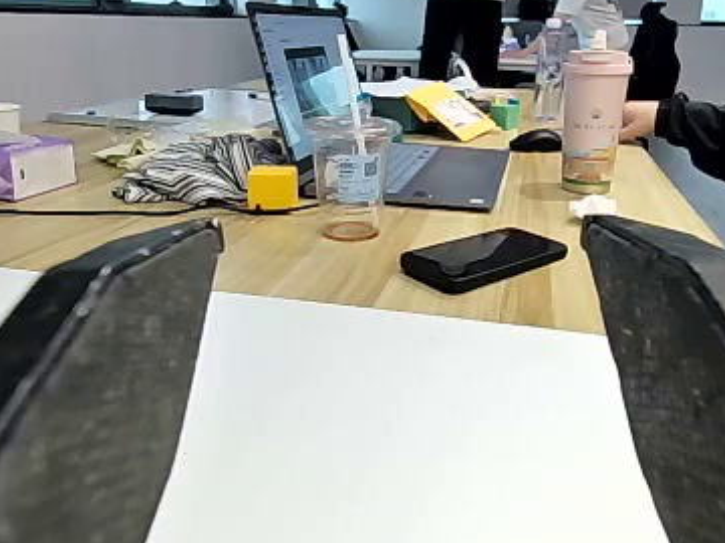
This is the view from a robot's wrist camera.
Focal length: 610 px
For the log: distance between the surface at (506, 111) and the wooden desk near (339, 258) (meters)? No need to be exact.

0.90

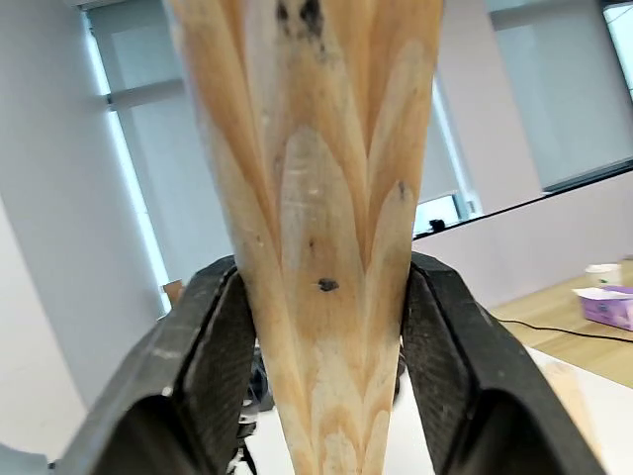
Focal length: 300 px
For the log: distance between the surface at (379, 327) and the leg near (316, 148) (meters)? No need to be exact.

0.05

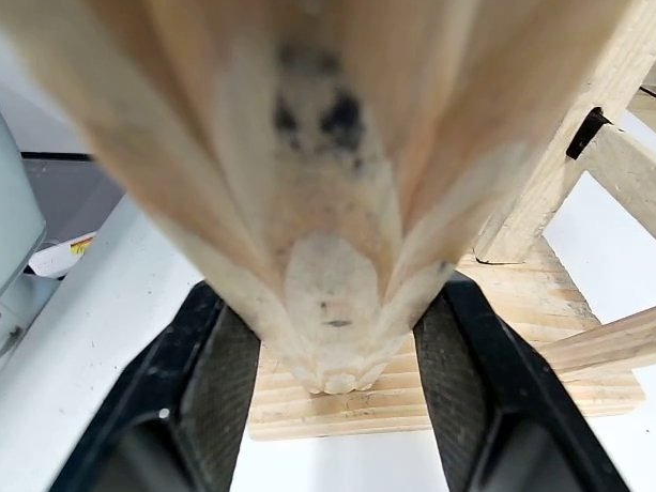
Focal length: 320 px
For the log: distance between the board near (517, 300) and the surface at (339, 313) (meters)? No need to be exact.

0.21

